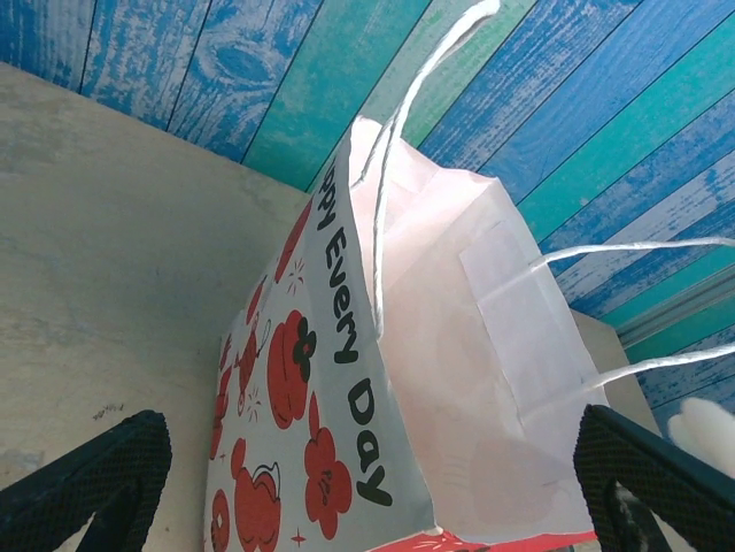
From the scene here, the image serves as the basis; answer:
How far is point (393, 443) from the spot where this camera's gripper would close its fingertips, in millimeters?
52

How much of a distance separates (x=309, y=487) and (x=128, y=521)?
113 millimetres

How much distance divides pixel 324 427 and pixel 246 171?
450 millimetres

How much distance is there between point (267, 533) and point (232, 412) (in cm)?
9.3

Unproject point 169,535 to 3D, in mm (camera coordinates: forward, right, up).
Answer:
(311, -140, -181)

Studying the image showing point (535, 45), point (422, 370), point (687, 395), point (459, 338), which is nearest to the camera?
point (459, 338)

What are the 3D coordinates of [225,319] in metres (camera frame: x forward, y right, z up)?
(0.432, -0.139, -0.041)

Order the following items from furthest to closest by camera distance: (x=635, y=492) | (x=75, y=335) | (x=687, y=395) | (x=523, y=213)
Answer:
(x=687, y=395)
(x=523, y=213)
(x=75, y=335)
(x=635, y=492)

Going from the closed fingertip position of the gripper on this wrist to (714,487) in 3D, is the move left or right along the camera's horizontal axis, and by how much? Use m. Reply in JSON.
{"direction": "right", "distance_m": 0.046}

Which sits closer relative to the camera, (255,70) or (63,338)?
(63,338)

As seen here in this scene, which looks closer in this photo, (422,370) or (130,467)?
(130,467)

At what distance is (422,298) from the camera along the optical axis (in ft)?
1.12

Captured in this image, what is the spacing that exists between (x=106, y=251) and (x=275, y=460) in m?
0.29

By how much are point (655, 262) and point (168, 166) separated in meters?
0.80

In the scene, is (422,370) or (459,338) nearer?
(459,338)

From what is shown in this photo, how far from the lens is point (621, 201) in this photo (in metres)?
0.68

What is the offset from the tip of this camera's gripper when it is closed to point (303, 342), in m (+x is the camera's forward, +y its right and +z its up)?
(0.119, -0.032, 0.002)

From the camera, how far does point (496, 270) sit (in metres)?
0.29

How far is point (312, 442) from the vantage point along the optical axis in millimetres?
188

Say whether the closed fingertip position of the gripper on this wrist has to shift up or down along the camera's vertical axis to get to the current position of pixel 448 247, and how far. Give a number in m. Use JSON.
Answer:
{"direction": "up", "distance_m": 0.054}

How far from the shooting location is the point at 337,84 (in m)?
0.52

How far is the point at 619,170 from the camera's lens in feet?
2.09

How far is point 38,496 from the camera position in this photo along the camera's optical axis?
0.199ft

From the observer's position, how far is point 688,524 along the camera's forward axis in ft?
0.21

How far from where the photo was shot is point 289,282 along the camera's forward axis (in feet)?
0.80

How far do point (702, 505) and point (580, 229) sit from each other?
73.3 cm

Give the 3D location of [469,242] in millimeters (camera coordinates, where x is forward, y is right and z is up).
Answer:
(308, 68, 24)
